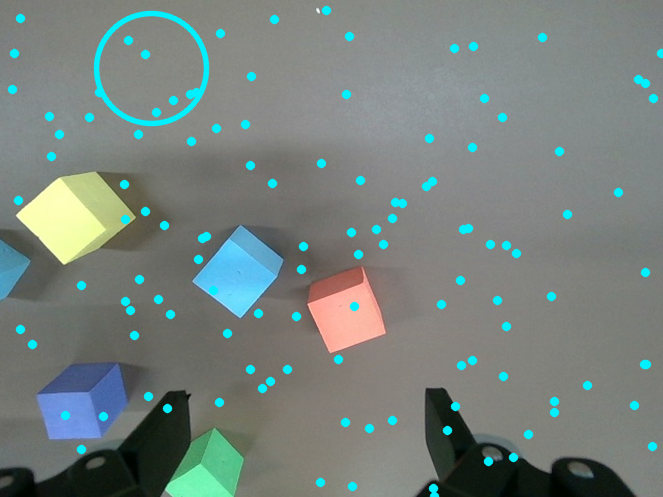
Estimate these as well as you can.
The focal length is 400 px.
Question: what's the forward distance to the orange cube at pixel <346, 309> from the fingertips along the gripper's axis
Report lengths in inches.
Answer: 9.4 inches

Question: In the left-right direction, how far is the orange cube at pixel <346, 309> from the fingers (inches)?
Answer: right: 1.0 inches

